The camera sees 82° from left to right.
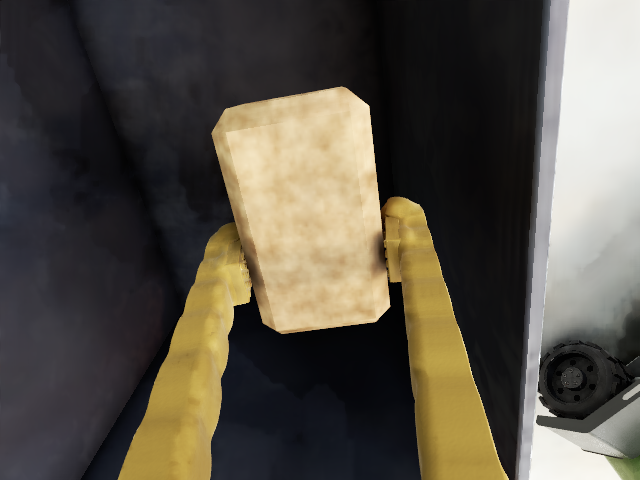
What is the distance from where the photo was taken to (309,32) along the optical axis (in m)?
0.41

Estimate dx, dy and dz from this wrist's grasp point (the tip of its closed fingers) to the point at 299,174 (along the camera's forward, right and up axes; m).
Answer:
(-0.045, -0.006, 0.021)

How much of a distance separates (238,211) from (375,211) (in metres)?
0.05

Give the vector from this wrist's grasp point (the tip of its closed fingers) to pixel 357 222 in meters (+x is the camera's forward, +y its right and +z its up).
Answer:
(-0.038, 0.015, 0.005)

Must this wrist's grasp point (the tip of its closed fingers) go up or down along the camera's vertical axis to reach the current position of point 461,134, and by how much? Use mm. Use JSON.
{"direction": "up", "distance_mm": 55}

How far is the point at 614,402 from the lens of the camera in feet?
1.45

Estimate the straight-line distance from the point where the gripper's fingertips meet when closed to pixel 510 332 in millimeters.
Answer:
102

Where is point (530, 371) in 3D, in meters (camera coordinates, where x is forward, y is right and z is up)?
(0.167, 0.095, -0.059)

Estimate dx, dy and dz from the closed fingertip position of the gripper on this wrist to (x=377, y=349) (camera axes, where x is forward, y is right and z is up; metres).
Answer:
(0.227, 0.064, -0.120)

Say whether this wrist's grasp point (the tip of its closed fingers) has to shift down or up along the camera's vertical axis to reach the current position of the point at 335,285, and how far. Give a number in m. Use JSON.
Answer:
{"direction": "down", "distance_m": 0.020}

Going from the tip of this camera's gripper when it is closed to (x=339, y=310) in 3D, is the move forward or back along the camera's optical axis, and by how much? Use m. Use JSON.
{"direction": "back", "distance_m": 0.023}

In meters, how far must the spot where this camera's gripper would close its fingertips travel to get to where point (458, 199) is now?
0.10

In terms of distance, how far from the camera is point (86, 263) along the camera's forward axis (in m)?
0.36

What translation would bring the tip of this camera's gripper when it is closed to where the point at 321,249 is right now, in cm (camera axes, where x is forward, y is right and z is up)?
(-3.3, 0.2, -0.5)

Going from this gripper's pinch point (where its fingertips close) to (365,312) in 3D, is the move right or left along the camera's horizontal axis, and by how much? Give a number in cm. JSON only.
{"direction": "right", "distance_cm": 2.0}

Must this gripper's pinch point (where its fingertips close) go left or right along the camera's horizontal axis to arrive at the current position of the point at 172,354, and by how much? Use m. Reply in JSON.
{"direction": "left", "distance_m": 0.037}

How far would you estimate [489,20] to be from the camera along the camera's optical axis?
0.15 m

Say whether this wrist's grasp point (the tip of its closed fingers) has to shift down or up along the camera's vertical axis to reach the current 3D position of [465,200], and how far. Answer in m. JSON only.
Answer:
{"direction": "up", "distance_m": 0.021}

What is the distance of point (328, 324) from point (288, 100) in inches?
3.49

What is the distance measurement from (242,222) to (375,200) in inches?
2.00
